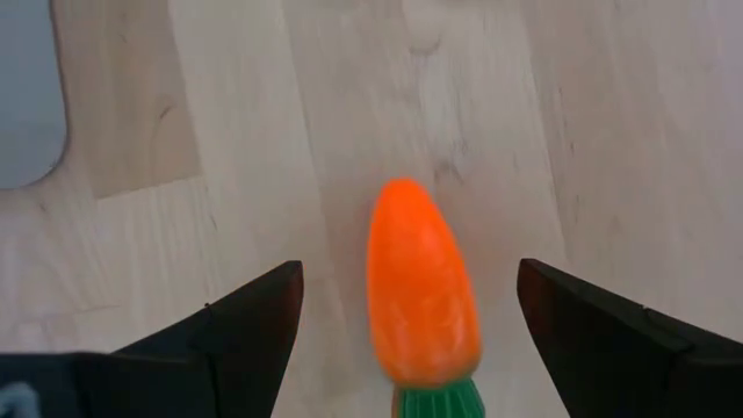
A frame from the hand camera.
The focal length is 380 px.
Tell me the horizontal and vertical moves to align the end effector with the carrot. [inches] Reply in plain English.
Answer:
0 inches right and 1 inch down, then it's aligned.
